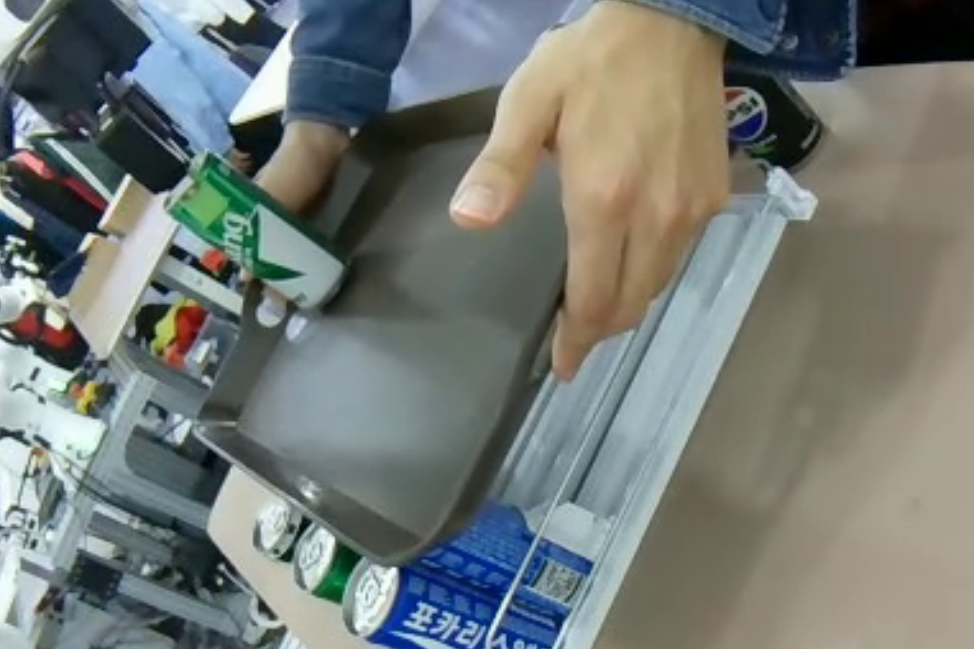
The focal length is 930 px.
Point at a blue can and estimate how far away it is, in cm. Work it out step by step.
Location: (484, 560)
Opposite edges: (492, 594), (524, 516)
Apparent span = √((524 − 492)² + (594 − 516)²) = 84 px
Physical span ≈ 4.9 cm
Depth = focal length × physical span ÷ apparent span = 930 × 4.9 ÷ 84 = 54.2 cm
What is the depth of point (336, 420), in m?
0.594
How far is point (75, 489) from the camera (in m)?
2.334
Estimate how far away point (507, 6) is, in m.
3.697
